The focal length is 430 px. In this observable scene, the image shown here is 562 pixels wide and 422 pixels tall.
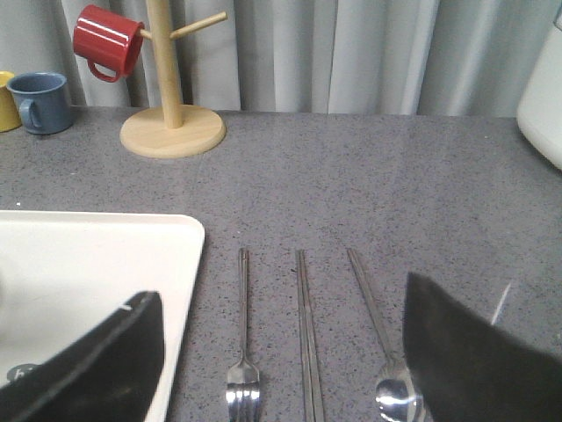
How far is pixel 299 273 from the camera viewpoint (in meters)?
0.42

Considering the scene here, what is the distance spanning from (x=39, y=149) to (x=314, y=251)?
0.41m

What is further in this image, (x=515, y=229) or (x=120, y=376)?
(x=515, y=229)

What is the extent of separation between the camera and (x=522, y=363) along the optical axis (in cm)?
7.5

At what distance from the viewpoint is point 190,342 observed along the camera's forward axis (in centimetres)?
35.9

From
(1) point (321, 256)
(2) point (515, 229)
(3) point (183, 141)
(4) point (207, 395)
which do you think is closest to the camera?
(4) point (207, 395)

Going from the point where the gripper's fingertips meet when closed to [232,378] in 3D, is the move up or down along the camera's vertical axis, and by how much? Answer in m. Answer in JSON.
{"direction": "down", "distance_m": 0.104}

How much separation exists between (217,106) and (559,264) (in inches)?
20.47

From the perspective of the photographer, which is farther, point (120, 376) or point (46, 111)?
point (46, 111)

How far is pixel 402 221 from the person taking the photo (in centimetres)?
49.2

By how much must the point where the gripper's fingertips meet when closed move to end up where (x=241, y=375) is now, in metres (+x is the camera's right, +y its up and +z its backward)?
(-0.031, -0.103, -0.220)

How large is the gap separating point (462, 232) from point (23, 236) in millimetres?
468

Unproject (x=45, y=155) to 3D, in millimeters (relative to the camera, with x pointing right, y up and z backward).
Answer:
(-313, 61, -586)

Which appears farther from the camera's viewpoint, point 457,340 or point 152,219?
point 152,219

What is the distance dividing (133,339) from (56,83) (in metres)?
0.64

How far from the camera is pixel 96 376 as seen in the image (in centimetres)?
7.8

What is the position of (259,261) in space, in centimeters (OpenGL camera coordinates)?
(-1.9, -6.1, -43.6)

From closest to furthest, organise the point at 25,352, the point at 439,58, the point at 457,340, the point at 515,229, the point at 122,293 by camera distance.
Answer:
the point at 457,340, the point at 25,352, the point at 122,293, the point at 515,229, the point at 439,58

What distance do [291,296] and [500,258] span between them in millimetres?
223

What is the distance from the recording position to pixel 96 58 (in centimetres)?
55.2

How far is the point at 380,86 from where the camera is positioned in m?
0.70

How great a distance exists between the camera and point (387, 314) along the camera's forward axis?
1.272ft

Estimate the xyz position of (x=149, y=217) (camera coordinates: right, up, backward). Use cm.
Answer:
(-13.9, -1.8, -46.8)

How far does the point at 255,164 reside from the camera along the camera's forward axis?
0.58 metres

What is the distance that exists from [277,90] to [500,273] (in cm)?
43.2

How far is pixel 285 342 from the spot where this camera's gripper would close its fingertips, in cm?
26.0

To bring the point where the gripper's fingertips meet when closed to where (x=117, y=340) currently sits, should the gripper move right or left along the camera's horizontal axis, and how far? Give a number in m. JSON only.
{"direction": "left", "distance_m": 0.035}
